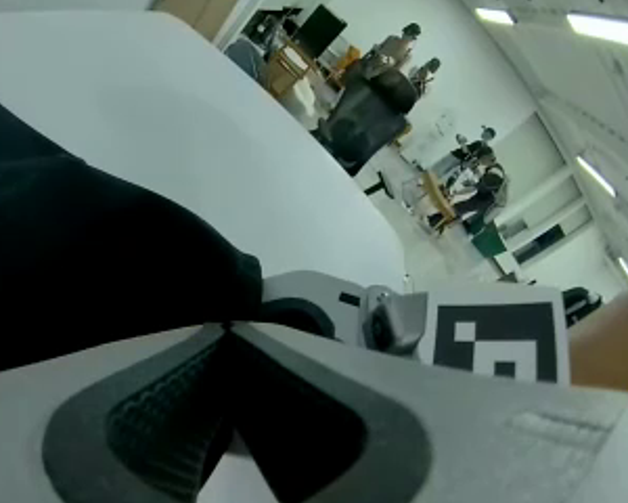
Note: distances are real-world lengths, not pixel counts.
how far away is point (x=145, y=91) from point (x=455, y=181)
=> Best guess: 4.698 metres.
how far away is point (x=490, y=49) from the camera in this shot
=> Roughly 3.815 metres.
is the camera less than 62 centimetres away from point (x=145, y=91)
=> yes
